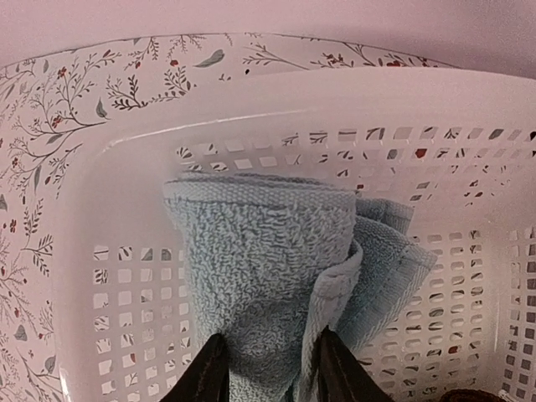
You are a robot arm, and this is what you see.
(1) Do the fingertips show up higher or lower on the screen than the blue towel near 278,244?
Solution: Lower.
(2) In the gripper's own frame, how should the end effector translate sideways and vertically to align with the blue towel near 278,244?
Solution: Right 0.001 m and up 0.037 m.
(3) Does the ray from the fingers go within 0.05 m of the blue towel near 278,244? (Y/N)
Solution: Y.
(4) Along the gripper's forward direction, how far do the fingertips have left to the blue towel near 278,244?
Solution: 0.011 m.
